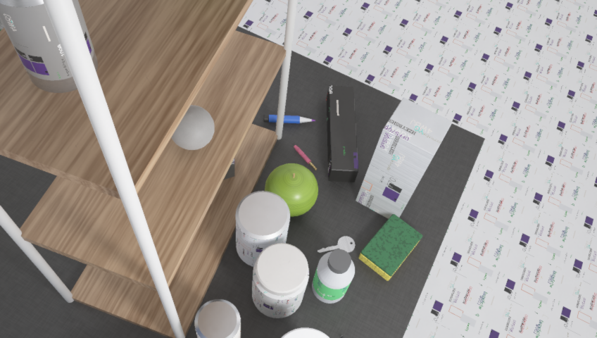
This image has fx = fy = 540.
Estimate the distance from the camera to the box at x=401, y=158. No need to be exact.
74cm

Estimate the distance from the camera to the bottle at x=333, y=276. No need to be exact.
72cm

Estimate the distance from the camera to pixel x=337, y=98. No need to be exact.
95cm

